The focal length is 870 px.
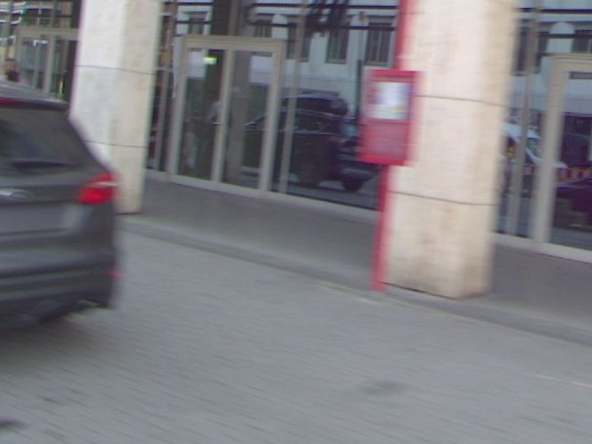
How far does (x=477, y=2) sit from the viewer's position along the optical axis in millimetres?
7279

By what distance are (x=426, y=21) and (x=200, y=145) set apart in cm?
1105

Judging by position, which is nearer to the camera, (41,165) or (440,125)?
(41,165)

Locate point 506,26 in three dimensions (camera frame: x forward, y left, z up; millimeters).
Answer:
(7448, -1852, 1660)

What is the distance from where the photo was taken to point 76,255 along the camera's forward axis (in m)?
5.06

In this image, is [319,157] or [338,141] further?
[338,141]

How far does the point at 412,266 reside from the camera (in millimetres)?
7758

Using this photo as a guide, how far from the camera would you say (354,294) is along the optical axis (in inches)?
298

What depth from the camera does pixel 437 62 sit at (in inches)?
300

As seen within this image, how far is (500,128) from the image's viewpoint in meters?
7.60

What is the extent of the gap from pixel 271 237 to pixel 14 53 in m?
10.2

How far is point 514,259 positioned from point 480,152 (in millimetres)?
3184

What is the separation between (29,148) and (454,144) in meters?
3.77

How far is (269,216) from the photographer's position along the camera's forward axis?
12.3m

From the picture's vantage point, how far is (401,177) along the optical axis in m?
7.86

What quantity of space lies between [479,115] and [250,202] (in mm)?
7046

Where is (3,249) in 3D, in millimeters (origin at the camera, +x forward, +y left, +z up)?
(4815, 1435, -119)

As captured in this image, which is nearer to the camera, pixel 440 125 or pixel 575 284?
pixel 440 125

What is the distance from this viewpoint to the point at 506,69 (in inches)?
298

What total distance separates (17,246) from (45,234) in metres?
0.17

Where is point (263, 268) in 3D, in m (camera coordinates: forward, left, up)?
(8.48, 0.26, -0.41)

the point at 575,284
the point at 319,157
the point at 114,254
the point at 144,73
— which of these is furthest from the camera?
the point at 319,157

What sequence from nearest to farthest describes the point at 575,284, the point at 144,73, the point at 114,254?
1. the point at 114,254
2. the point at 575,284
3. the point at 144,73
